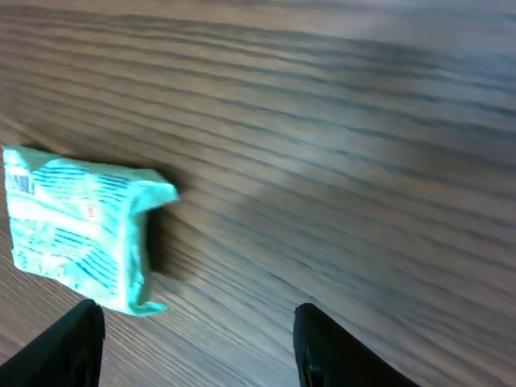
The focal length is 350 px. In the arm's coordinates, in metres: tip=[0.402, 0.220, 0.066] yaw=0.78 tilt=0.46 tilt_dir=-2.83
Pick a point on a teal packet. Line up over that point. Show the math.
Teal packet: at (79, 202)
Where the gripper would land: (270, 236)
Error right in the picture ≈ -0.093 m
Error up in the picture ≈ 0.012 m
Picture right, in the arm's axes = (cos(yaw), sin(yaw)) = (cos(0.78), sin(0.78)) = (0.711, 0.703)
Picture up, in the arm's axes = (-sin(yaw), cos(yaw)) = (-0.703, 0.711)
Move = error right × picture right + error up × picture up = -0.093 × (0.711, 0.703) + 0.012 × (-0.703, 0.711) = (-0.075, -0.057) m
Goal = tip + move = (0.402, 0.220) + (-0.075, -0.057) = (0.327, 0.163) m
Distance to move = √((-0.075)² + (-0.057)²) = 0.094 m
Lined up before moving (within 0.02 m)? 0.094 ≥ 0.02, so no
